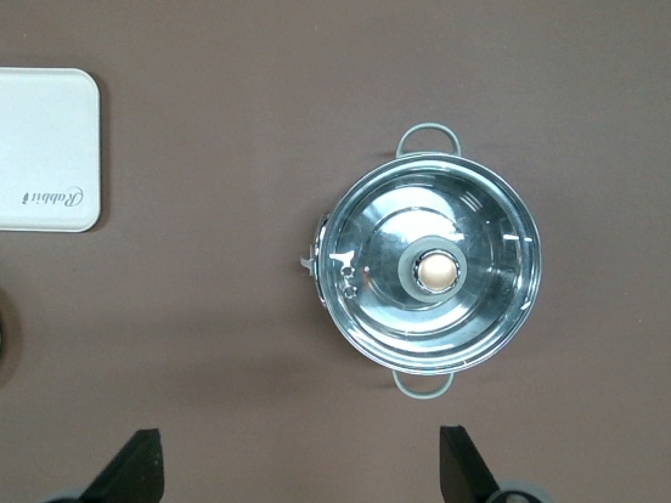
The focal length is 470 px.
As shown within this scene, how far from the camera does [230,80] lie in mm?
636

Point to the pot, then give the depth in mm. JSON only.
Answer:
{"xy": [429, 269], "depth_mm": 458}

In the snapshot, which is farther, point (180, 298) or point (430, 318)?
point (180, 298)

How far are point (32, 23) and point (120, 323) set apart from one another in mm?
427

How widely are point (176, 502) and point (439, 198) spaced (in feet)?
1.86

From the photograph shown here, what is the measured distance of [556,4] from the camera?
61.9 cm

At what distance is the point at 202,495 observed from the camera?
66.9 centimetres

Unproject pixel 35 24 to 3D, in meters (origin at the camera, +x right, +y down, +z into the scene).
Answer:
(-0.407, -0.308, 0.639)

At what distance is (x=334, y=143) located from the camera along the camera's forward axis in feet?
2.09

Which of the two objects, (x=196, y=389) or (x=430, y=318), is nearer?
(x=430, y=318)

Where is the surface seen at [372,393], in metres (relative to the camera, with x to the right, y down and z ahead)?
(0.052, 0.198, 0.654)

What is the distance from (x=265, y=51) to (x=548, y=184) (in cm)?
41.8

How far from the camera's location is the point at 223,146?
2.104 ft

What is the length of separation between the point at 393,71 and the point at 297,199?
213 millimetres

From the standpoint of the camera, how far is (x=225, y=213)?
2.120 ft

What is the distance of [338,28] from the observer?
628 millimetres

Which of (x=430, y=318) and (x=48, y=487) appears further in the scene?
(x=48, y=487)

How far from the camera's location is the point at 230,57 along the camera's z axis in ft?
2.08
